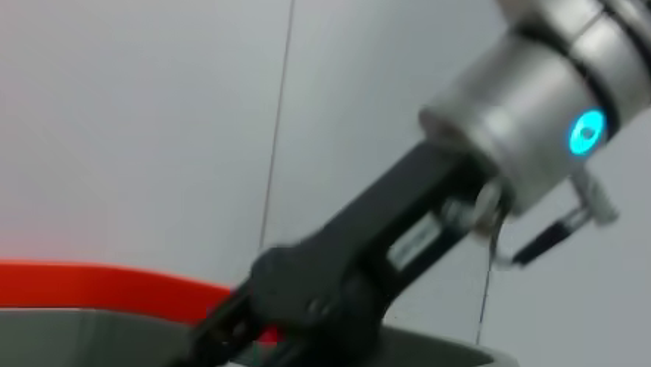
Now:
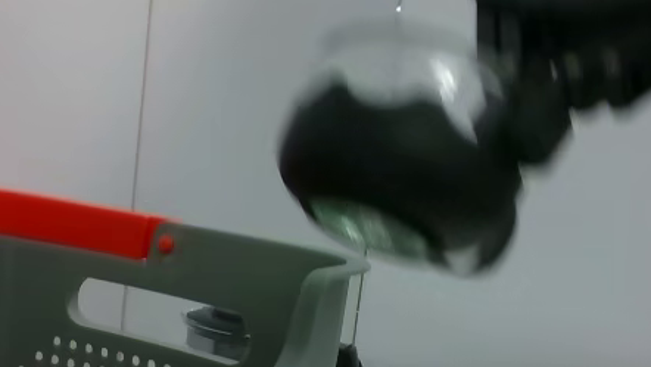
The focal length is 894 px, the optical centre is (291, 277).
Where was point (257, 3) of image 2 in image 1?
[382, 84]
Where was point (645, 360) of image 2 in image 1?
out of view
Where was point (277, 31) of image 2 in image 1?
[401, 110]
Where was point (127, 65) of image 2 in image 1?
[256, 145]
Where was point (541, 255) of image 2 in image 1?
out of view
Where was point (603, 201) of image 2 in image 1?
out of view
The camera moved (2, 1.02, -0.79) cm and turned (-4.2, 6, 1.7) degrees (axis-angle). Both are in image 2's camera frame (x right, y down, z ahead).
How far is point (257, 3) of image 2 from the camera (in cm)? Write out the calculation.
In image 1: (382, 84)
Lens distortion: small
With the camera's turn undone = (382, 84) rotated by (4.2, -6, -1.7) degrees = (282, 14)
Disparity in x = 282 - 257 = 25 px
Pixels from centre = 282 - 291 = -9 px
Depth = (focal length * move right - pixels from centre * move ahead) / disparity = (894 * 2 - (-9) * (-0.79)) / 25 = (1788 - 7.11) / 25 = 1780.89 / 25 = 71.2 cm
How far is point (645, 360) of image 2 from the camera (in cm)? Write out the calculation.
In image 1: out of view, so can't triangulate
Estimated depth ≈ 88.4 cm
